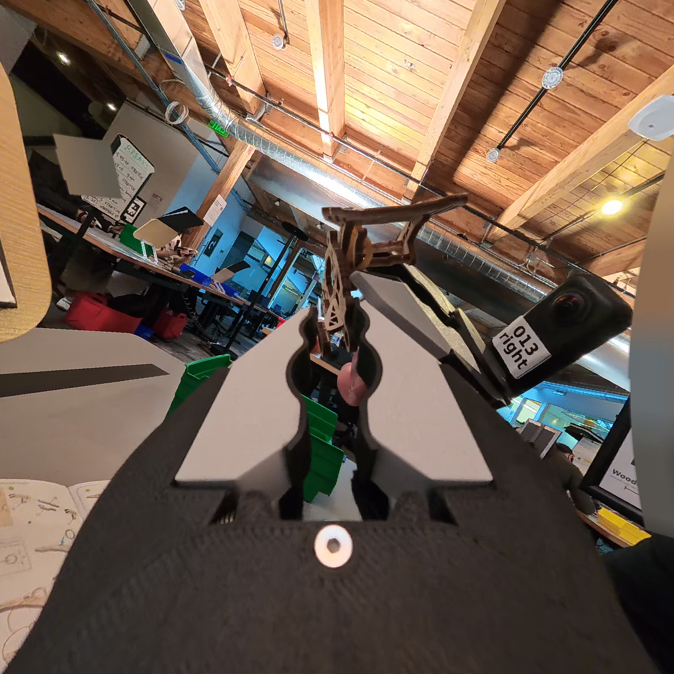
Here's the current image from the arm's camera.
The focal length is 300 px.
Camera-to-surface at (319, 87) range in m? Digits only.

3.08

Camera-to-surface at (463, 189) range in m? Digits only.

3.93

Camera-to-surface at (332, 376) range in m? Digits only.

1.87

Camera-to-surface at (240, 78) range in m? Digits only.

3.65

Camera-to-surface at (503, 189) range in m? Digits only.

3.59

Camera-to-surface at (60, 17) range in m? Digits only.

4.41

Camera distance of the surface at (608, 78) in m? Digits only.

2.14

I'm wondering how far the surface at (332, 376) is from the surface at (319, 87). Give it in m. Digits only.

3.05

